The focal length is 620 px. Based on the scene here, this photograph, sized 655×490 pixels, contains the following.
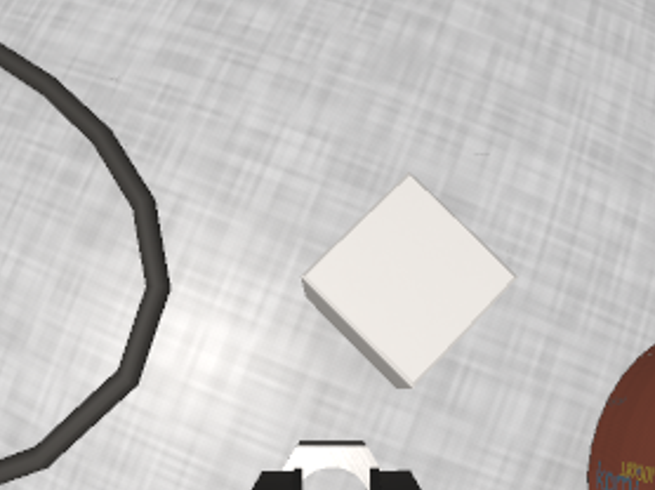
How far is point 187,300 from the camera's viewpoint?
146mm

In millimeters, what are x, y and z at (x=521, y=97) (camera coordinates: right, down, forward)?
(52, -40, 158)

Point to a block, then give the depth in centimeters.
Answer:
(406, 281), 11.6 centimeters

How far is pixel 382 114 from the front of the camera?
0.157 m

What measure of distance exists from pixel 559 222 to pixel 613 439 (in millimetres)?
56

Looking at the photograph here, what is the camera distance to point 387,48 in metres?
0.161

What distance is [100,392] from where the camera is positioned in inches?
5.32

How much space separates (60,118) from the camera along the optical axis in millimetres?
158

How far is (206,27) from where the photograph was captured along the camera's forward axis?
163 mm

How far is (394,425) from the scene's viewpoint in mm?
139

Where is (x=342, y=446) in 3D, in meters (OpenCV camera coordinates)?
(0.003, 0.042, 0.125)

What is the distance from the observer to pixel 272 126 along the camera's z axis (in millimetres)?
156
